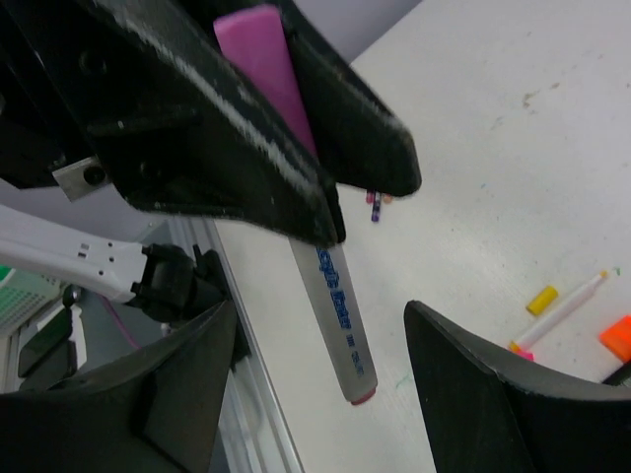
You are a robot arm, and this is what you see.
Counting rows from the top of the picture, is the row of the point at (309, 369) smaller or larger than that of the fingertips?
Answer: larger
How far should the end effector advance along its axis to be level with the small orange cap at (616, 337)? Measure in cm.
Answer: 6.4 centimetres
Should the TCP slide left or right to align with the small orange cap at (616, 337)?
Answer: right
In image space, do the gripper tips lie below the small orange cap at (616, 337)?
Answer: no
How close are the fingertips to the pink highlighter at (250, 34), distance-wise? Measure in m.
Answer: 0.098 metres
